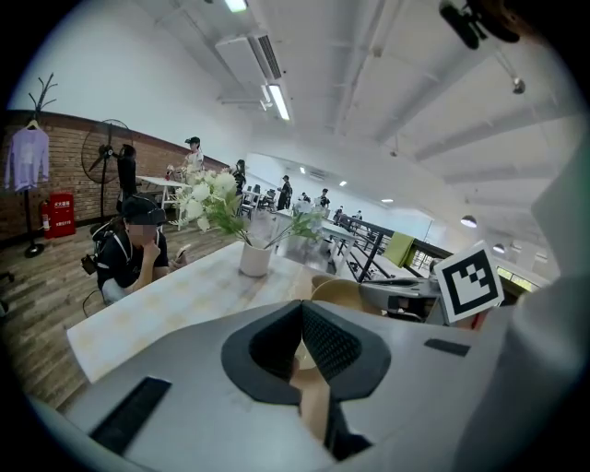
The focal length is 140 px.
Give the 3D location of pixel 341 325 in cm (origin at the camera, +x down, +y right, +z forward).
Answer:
(4.9, 2.3, 6.4)

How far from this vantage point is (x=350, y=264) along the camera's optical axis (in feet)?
7.46

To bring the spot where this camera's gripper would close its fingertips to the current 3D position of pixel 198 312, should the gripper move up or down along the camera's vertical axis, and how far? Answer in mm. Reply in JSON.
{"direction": "down", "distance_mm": 92}

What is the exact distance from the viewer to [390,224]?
14.147 ft

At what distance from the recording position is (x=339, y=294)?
221 millimetres

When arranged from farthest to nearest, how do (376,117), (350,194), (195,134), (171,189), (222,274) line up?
(350,194) > (376,117) > (195,134) > (171,189) > (222,274)

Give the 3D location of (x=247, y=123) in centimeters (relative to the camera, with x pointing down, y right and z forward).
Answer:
(-331.1, -149.7, 337.3)

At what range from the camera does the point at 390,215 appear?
4239mm

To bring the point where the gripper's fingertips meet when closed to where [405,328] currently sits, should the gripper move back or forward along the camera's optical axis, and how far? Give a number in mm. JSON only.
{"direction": "back", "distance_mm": 58}

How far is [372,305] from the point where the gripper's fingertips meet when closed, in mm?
144

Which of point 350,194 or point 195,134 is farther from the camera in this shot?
point 350,194

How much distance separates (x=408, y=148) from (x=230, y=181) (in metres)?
4.60

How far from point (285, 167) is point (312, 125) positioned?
1779 mm

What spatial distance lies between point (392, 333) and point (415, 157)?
5.07 m

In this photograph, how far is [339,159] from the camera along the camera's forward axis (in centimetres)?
366.2

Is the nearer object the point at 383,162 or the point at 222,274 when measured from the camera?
the point at 222,274

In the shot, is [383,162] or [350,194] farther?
[350,194]

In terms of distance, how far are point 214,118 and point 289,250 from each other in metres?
3.41

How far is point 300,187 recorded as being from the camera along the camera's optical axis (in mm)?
4987

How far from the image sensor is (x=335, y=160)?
3.70 meters

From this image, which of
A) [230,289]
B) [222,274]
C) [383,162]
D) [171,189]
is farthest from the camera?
[383,162]

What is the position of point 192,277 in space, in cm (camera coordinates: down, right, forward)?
(10.3, -25.2, 27.8)

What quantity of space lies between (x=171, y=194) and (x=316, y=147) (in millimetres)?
3737

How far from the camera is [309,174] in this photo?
476.4 cm

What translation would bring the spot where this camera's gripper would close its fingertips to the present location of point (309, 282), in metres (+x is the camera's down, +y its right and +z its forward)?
(0.107, 0.030, 0.333)

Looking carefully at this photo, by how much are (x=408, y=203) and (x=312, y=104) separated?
12.935 feet

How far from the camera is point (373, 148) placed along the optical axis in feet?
10.96
